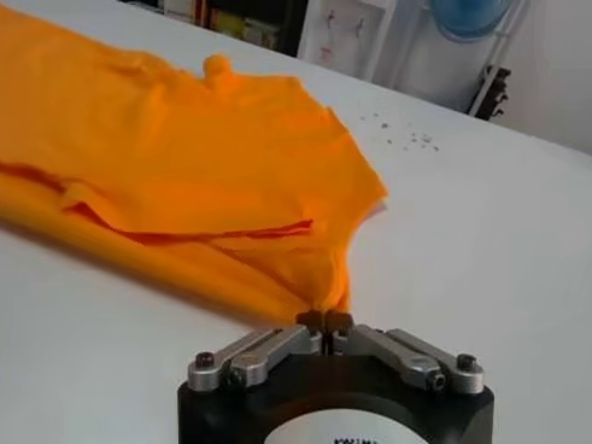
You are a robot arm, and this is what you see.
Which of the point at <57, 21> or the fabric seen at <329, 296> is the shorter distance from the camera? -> the fabric seen at <329, 296>
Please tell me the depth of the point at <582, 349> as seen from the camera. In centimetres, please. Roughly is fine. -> ~27 cm
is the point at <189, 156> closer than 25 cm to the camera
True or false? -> false
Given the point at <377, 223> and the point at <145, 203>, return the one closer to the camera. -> the point at <145, 203>
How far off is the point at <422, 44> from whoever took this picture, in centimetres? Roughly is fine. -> ~164 cm
